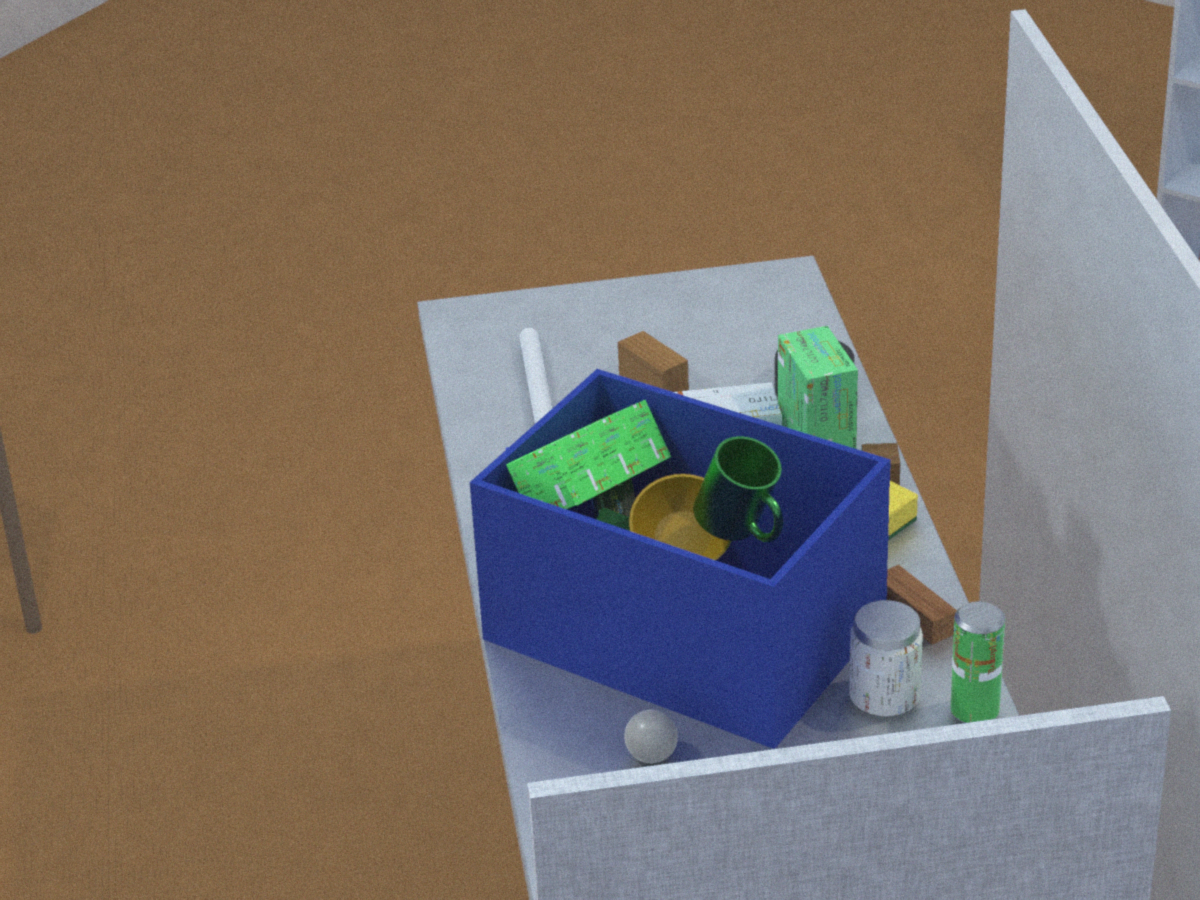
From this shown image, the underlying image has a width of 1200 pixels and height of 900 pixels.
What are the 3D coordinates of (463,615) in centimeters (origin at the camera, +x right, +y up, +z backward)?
(-23.4, -28.4, -444.3)

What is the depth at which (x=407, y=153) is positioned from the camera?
583.4 cm

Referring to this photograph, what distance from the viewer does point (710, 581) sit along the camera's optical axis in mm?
2695

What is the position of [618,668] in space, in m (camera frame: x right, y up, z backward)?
(0.020, -0.240, -2.844)

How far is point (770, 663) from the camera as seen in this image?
270.8 centimetres

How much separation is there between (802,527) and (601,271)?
2489 millimetres

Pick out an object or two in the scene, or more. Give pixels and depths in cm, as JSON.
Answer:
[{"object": "block", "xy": [922, 604], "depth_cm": 291.3}, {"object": "box", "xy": [817, 386], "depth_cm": 307.3}]

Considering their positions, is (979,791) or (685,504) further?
(685,504)

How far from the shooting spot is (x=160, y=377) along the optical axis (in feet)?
16.75

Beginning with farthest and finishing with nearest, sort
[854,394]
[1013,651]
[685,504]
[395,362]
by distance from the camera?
[395,362]
[1013,651]
[854,394]
[685,504]

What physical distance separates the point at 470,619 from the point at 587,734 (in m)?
1.64

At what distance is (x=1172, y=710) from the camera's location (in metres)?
3.15

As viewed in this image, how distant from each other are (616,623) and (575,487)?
0.15m

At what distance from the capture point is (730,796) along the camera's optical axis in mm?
2286

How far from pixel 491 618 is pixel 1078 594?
3.131ft

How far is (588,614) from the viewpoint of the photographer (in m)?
2.83

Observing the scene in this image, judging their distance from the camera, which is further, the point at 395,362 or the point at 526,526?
the point at 395,362

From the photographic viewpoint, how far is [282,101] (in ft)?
19.92
